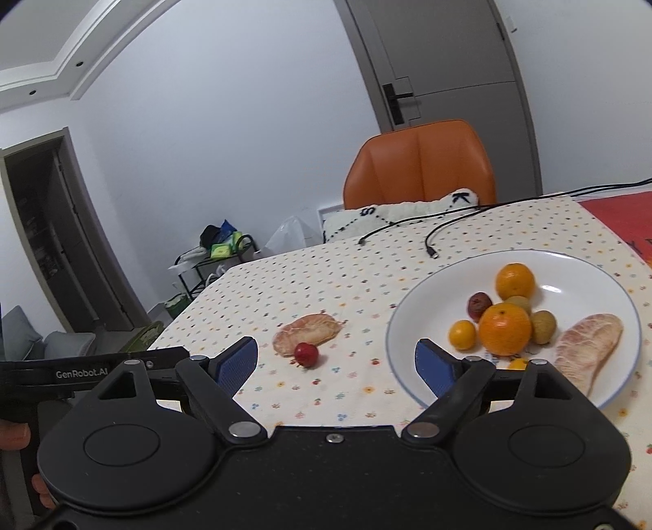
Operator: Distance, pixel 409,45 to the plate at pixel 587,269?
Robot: Around 5.3 feet, point to point.
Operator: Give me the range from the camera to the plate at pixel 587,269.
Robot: The depth is 0.7 feet.
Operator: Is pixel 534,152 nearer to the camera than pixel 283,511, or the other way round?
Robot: Pixel 283,511, by the look of it.
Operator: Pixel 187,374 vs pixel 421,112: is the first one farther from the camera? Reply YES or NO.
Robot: NO.
